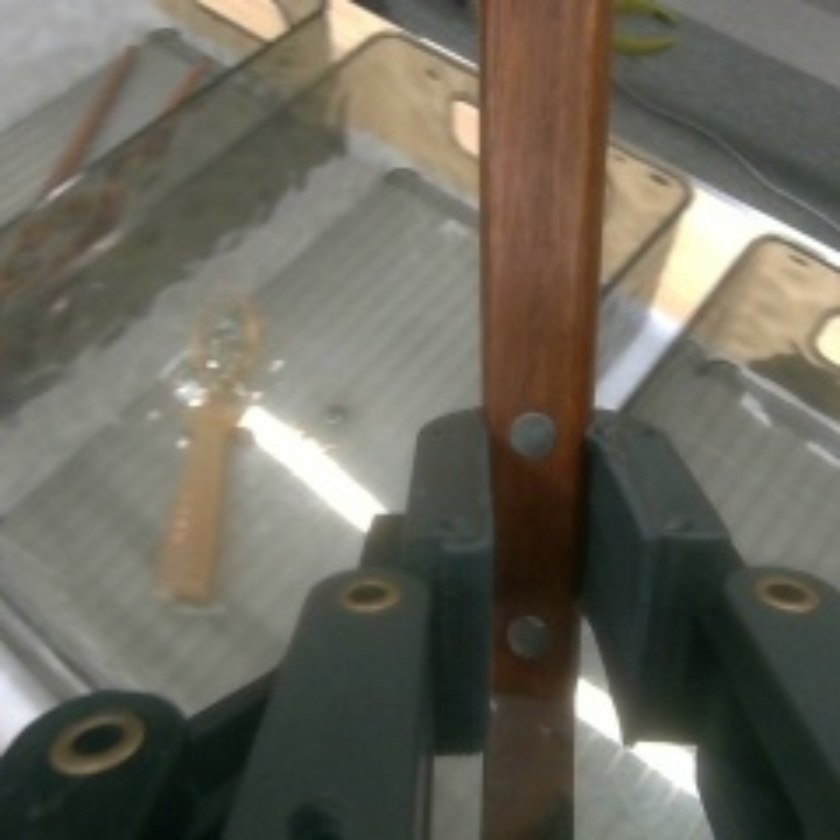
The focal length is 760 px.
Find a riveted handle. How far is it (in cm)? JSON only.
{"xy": [533, 264], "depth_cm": 7.7}
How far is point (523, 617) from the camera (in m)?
0.089
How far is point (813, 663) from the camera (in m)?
0.060
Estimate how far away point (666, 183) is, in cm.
28.9
